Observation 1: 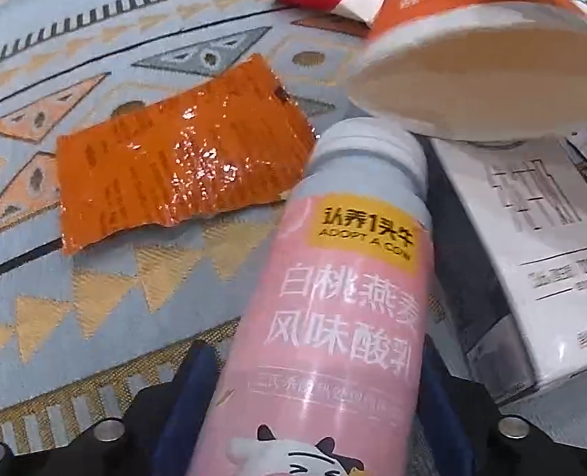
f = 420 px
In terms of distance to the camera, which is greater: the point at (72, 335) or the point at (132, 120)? the point at (132, 120)
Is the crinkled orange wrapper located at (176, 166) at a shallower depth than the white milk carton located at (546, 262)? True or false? false
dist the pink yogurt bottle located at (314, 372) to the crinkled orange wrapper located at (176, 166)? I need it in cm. 10.6 cm
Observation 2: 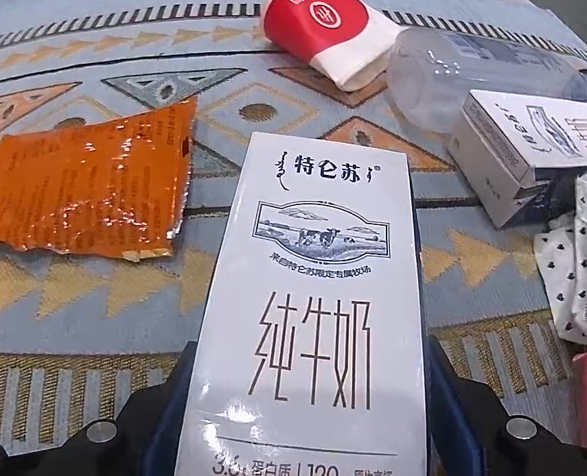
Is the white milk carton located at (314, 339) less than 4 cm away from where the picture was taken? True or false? false
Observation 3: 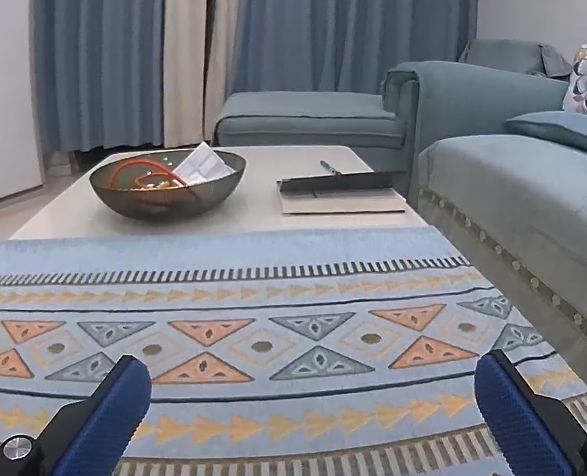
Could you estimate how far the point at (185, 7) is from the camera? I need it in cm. 211.6 cm
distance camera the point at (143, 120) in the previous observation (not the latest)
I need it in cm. 17.7 cm
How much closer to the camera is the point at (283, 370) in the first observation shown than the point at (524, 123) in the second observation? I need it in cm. 8.3 cm
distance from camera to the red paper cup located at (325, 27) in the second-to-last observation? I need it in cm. 21.4 cm
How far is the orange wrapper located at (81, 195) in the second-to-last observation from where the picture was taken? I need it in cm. 15.2 cm
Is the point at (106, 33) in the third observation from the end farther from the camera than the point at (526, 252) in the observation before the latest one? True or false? true
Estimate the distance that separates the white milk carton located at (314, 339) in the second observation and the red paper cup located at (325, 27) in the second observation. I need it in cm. 18.4 cm
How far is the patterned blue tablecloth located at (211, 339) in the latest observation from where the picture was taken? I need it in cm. 37.9 cm
